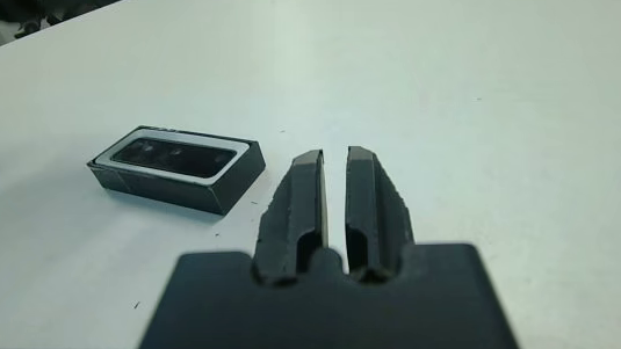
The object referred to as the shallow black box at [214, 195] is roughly 11.0cm long.
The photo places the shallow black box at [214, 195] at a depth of 19.6cm.
